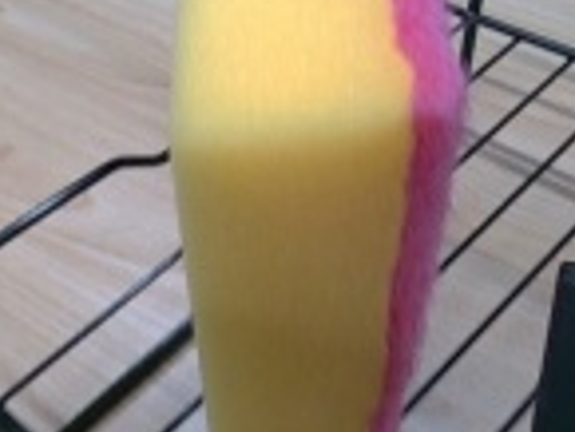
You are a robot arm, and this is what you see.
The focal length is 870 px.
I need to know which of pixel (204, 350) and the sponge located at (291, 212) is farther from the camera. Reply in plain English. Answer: Pixel (204, 350) is the more distant one.
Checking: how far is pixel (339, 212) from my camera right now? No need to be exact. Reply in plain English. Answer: Estimated at 4 inches.
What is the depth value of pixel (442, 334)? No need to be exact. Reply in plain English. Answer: That's 10 inches.
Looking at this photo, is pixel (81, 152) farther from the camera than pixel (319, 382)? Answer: yes
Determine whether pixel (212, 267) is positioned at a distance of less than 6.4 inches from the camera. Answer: yes
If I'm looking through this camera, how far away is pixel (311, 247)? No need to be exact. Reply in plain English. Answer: About 4 inches.
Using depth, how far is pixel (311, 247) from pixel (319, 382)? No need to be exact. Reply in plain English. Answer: Approximately 1 inch.
